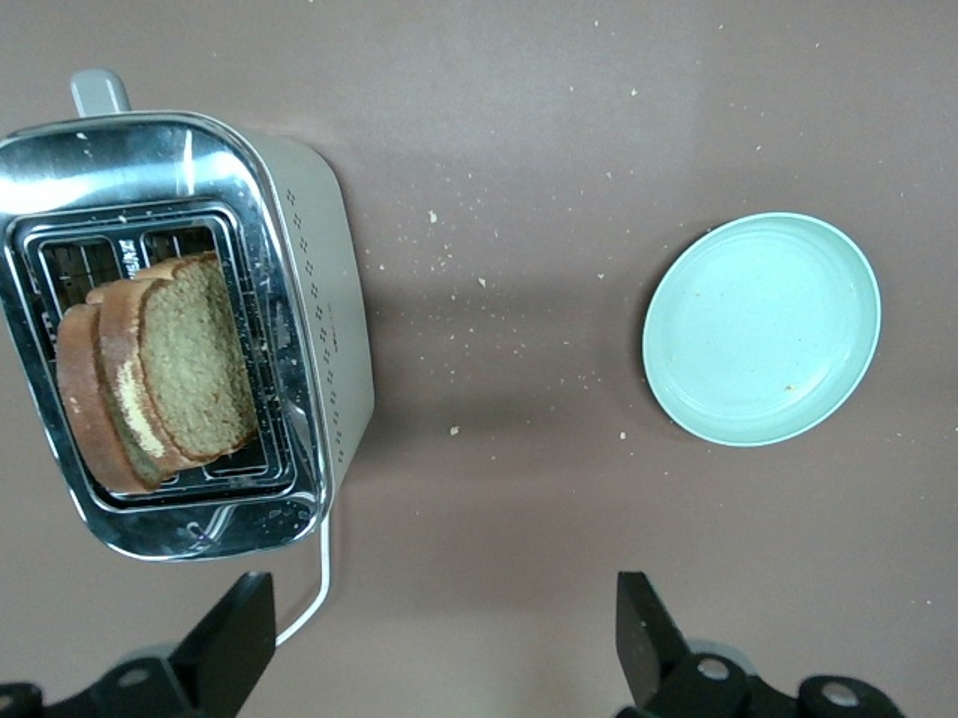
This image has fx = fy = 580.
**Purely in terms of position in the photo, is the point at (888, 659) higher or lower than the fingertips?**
lower

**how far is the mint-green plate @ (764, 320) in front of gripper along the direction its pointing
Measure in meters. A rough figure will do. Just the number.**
0.34

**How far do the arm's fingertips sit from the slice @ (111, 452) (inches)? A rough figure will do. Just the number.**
8

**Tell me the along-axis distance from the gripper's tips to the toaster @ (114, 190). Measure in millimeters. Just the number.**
128

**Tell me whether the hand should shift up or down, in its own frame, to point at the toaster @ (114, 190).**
up

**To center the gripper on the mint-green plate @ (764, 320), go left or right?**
right

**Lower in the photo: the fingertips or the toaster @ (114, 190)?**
the fingertips

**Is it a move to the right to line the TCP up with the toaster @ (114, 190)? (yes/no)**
no

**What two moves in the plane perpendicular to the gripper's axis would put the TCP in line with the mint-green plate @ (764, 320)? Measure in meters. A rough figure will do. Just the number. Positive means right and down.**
[0.25, -0.07]

